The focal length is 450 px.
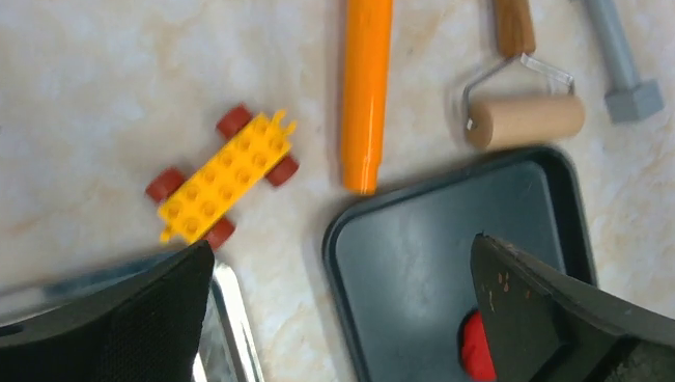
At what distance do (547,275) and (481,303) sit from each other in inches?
1.37

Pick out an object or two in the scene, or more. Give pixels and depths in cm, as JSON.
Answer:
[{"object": "dough", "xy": [471, 349], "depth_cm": 38.8}]

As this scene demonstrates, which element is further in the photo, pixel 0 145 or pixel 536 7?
pixel 536 7

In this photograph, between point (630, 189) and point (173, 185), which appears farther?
point (630, 189)

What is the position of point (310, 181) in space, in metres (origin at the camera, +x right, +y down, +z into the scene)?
(-0.021, -0.008, 0.349)

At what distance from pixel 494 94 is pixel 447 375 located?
0.821ft

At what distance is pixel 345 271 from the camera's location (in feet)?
1.19

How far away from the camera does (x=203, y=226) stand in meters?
0.30

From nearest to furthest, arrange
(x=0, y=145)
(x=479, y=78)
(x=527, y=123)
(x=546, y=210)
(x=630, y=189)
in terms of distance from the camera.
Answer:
(x=0, y=145), (x=527, y=123), (x=479, y=78), (x=546, y=210), (x=630, y=189)

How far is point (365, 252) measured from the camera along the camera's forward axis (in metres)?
0.36

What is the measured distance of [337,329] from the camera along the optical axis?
1.191 feet

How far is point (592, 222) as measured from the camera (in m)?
0.43

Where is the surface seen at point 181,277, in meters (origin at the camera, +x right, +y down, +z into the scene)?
(-0.040, 0.023, 0.118)

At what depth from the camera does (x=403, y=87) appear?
1.203 ft

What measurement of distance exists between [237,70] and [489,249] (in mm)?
254

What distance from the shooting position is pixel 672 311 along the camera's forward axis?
0.47 meters

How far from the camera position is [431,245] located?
1.250 feet

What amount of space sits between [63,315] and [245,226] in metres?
0.25
